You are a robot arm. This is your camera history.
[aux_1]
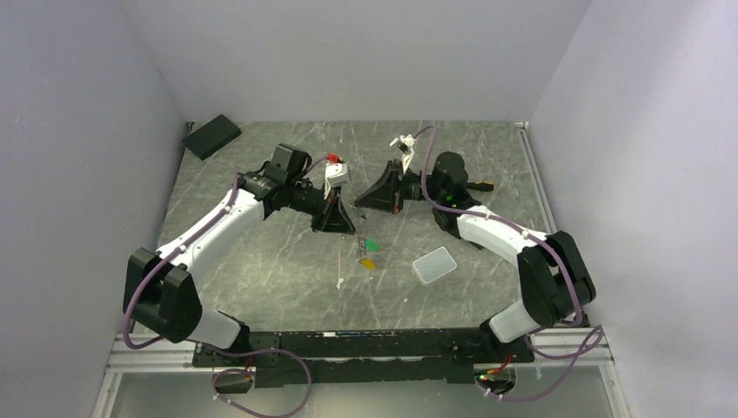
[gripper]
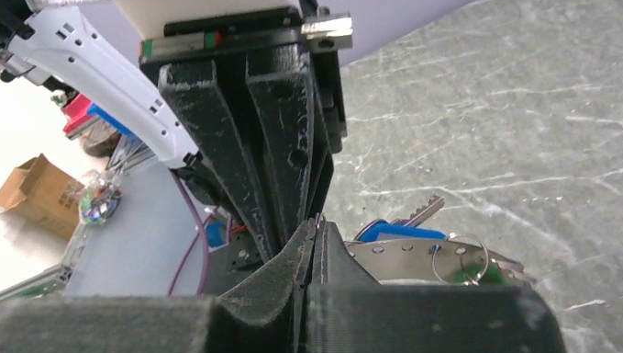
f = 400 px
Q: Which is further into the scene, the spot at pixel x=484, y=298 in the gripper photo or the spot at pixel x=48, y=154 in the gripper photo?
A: spot at pixel x=48, y=154 in the gripper photo
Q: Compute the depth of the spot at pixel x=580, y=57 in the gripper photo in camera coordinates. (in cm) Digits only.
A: 44.1
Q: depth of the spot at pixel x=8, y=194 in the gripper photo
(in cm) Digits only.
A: 243.4
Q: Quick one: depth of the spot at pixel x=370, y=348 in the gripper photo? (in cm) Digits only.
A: 3.0
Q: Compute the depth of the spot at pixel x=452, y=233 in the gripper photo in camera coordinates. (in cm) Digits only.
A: 39.8
